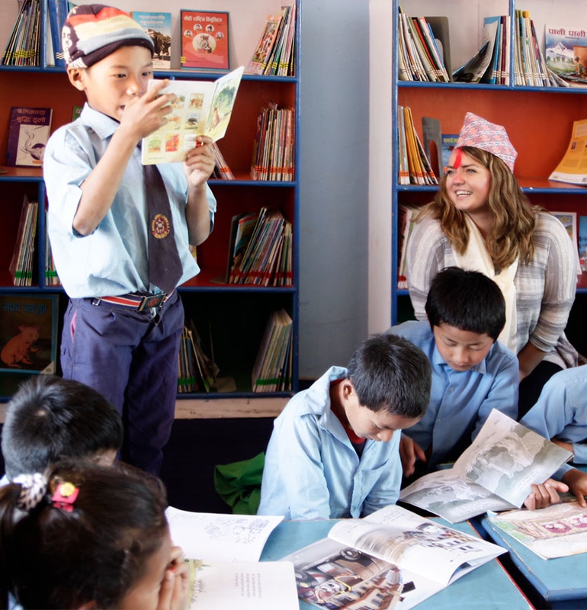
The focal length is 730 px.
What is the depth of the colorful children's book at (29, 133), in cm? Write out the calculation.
Opposite edges: (29, 107), (29, 166)
Actual span: about 26.7 cm
Apparent span = 166 - 107 = 59 px
Depth = focal length * actual span / apparent span = 730 * 26.7 / 59 = 330.4 cm
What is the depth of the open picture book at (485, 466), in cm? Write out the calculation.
Opposite edges: (399, 499), (570, 454)
Actual span: about 40.6 cm
Apparent span = sqrt((570 - 399)^2 + (499 - 454)^2) = 177 px
Depth = focal length * actual span / apparent span = 730 * 40.6 / 177 = 167.4 cm
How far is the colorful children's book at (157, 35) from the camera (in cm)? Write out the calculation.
Opposite edges: (154, 12), (154, 69)
Actual span: about 25.4 cm
Apparent span = 69 - 12 = 57 px
Depth = focal length * actual span / apparent span = 730 * 25.4 / 57 = 325.3 cm
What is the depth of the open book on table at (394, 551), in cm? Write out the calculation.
Opposite edges: (298, 597), (481, 539)
Actual span: about 32.3 cm
Apparent span = sqrt((481 - 298)^2 + (597 - 539)^2) = 192 px
Depth = focal length * actual span / apparent span = 730 * 32.3 / 192 = 122.8 cm
